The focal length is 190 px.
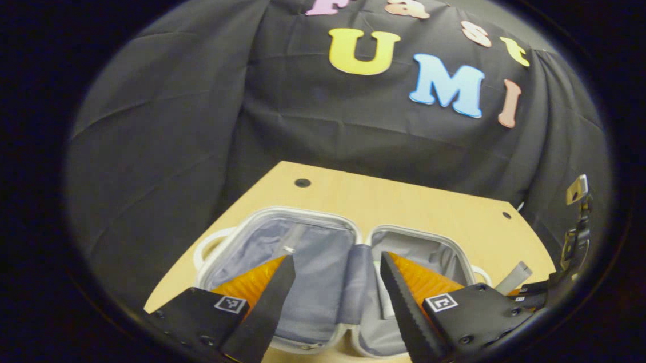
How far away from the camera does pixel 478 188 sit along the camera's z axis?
79.5cm

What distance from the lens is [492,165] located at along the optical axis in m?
0.709

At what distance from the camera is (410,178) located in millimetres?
960

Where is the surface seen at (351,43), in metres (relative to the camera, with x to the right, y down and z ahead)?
(0.133, -0.853, 0.703)

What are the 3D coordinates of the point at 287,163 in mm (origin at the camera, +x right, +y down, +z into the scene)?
(-171, -96, 862)

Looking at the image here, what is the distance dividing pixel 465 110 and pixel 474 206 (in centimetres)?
58.3

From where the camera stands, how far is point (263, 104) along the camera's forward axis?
1.046 metres

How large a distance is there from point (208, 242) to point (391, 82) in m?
1.062

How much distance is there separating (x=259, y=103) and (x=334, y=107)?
1.693ft

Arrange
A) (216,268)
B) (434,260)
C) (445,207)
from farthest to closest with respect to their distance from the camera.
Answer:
(445,207) > (434,260) > (216,268)

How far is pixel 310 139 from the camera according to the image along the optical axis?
41.70 inches

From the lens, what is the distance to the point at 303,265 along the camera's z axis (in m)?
0.316

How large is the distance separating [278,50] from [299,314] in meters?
1.336

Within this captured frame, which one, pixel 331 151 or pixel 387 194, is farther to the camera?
pixel 331 151

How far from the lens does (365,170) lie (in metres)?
1.024

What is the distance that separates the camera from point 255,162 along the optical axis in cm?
125.7

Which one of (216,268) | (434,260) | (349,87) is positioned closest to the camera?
(216,268)

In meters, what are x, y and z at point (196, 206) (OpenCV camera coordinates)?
(-0.761, 0.169, 0.888)

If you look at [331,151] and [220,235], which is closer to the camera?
[220,235]

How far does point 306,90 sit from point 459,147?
0.952 m

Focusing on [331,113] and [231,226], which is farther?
[331,113]

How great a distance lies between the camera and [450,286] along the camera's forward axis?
0.224 feet

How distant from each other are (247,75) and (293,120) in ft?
1.753
